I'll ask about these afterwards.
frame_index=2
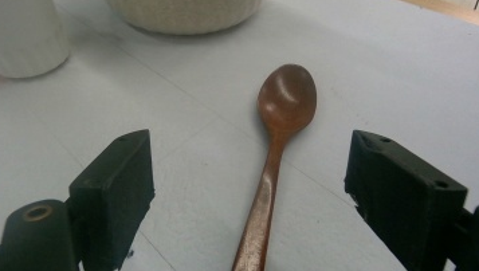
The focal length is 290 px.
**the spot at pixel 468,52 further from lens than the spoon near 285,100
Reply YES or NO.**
YES

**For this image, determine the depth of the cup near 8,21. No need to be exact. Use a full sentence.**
The picture puts the cup near 8,21 at a depth of 19 centimetres.

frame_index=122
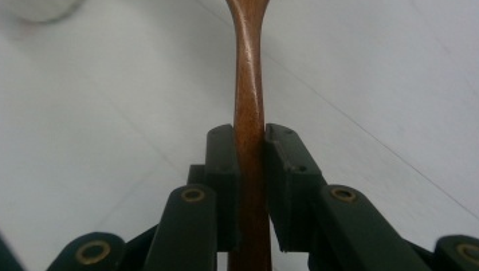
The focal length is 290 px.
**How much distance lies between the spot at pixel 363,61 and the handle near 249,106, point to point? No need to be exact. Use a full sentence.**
The estimated distance from the handle near 249,106 to the spot at pixel 363,61 is 12 centimetres.

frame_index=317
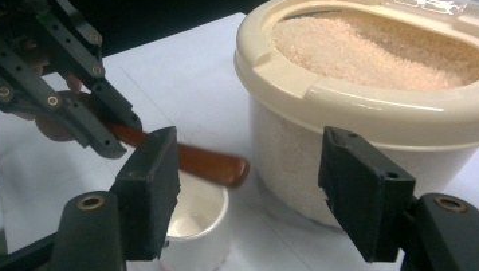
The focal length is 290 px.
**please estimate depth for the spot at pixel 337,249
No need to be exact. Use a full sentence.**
The spot at pixel 337,249 is at a depth of 25 centimetres.

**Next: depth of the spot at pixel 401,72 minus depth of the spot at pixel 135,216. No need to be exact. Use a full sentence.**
Relative to the spot at pixel 135,216, the spot at pixel 401,72 is further back by 15 centimetres.

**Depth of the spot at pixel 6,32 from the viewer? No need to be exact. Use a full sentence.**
The distance from the camera to the spot at pixel 6,32 is 16 centimetres.

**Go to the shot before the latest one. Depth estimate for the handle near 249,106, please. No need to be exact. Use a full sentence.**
The handle near 249,106 has a depth from the camera of 9 centimetres.

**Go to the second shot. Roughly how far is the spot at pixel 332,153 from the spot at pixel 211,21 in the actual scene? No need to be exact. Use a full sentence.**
The distance from the spot at pixel 332,153 to the spot at pixel 211,21 is 12 centimetres.

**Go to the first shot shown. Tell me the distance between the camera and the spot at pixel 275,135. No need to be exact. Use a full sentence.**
The depth of the spot at pixel 275,135 is 19 centimetres.

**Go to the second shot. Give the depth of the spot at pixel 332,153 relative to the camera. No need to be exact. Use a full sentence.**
Looking through the camera, the spot at pixel 332,153 is about 17 centimetres away.

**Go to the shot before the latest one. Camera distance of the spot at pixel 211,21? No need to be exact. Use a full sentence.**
The depth of the spot at pixel 211,21 is 20 centimetres.

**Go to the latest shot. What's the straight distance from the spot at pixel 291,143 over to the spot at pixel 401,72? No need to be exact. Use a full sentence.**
The 3D distance between the spot at pixel 291,143 and the spot at pixel 401,72 comes to 10 centimetres.

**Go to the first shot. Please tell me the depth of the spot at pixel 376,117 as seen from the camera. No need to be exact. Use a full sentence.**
Looking through the camera, the spot at pixel 376,117 is about 23 centimetres away.

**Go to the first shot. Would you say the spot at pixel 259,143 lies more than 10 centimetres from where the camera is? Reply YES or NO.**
YES

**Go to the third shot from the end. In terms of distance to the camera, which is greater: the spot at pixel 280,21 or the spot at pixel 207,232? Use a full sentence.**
Given the spot at pixel 280,21 and the spot at pixel 207,232, the farther one from the lens is the spot at pixel 280,21.

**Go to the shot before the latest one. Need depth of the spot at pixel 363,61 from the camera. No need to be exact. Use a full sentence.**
The spot at pixel 363,61 sits 18 centimetres from the camera.

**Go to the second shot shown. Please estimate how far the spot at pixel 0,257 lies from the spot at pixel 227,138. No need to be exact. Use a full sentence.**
As the crow flies, the spot at pixel 0,257 to the spot at pixel 227,138 is 24 centimetres.

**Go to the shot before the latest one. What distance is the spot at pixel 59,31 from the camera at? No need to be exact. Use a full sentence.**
The picture puts the spot at pixel 59,31 at a depth of 21 centimetres.

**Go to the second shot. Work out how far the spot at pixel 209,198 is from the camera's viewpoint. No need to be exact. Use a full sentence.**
The spot at pixel 209,198 is at a depth of 7 centimetres.

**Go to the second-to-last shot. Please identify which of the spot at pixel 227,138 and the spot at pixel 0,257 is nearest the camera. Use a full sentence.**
In the comparison between the spot at pixel 227,138 and the spot at pixel 0,257, the closer to the camera is the spot at pixel 227,138.

